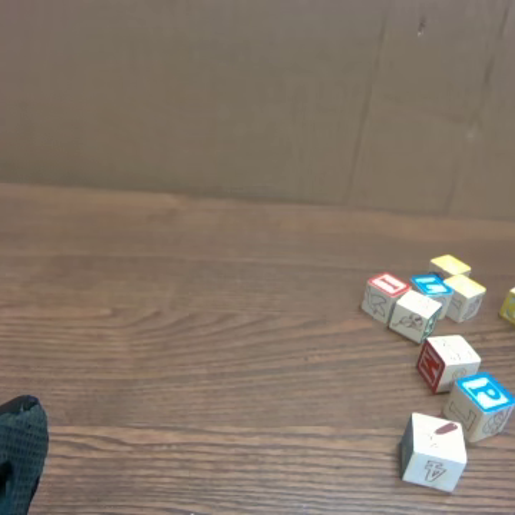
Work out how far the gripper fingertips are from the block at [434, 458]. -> 8.1 inches.
